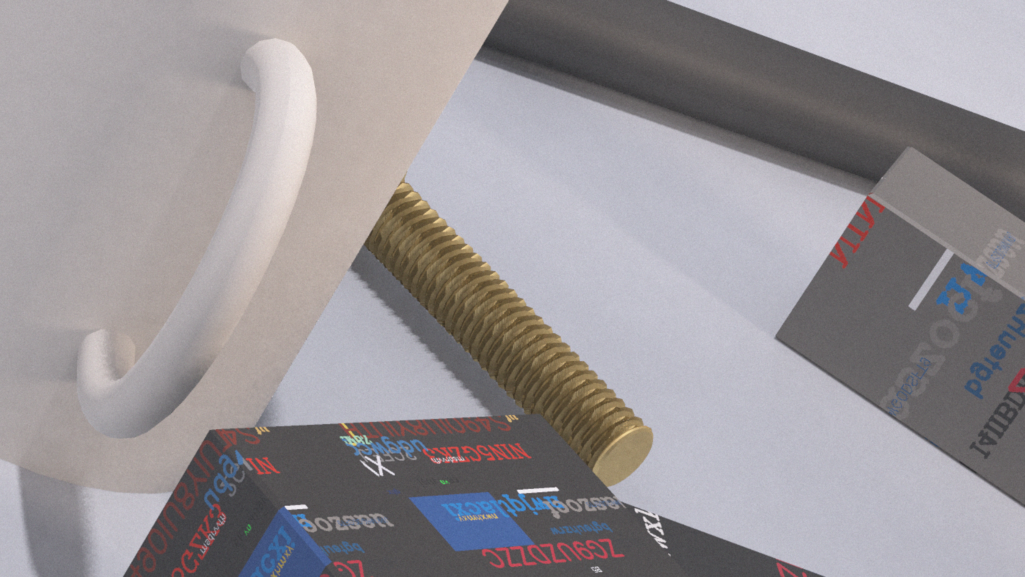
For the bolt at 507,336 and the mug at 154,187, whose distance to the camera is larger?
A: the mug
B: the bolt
B
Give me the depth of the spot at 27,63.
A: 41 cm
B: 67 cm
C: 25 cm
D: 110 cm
B
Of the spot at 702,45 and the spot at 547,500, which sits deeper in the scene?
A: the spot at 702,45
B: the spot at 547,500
A
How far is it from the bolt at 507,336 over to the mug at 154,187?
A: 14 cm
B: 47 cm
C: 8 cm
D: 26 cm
A
